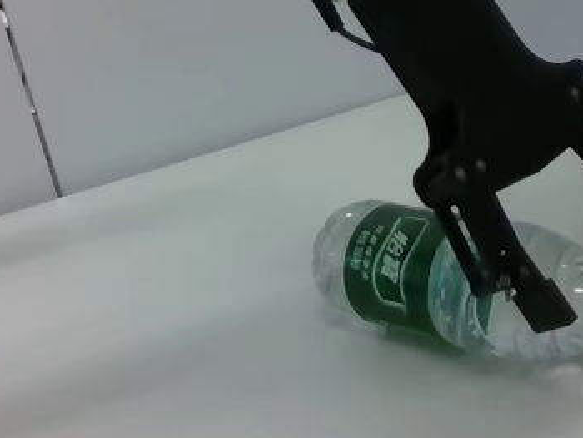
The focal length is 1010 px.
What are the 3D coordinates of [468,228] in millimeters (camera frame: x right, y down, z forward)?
(62, 4, 350)

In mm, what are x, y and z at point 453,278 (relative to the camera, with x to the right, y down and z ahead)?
(69, 26, 428)

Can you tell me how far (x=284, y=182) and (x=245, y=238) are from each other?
113 mm

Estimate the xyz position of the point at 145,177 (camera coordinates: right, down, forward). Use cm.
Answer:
(-12.5, -3.6, 88.1)

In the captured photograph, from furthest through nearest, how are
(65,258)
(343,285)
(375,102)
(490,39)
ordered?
(375,102) → (65,258) → (343,285) → (490,39)

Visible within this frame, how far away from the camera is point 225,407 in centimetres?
46.4

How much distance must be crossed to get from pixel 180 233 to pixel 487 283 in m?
0.386

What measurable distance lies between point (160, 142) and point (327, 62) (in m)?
0.172

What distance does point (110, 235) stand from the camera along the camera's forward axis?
29.37 inches

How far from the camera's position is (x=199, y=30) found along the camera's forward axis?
89.2 cm

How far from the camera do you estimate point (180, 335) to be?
55.0 centimetres

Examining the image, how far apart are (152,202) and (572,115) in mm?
503

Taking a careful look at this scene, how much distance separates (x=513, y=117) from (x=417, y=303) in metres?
0.123

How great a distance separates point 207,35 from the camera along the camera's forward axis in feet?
2.938

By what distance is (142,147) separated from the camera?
903 mm

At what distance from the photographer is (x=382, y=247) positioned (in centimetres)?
45.8

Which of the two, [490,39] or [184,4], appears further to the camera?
[184,4]

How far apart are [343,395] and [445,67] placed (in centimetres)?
16.9

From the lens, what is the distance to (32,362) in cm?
55.9

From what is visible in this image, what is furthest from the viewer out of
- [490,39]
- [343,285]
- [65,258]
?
[65,258]

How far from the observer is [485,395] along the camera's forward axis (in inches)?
16.62

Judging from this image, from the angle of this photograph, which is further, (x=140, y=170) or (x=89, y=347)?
(x=140, y=170)
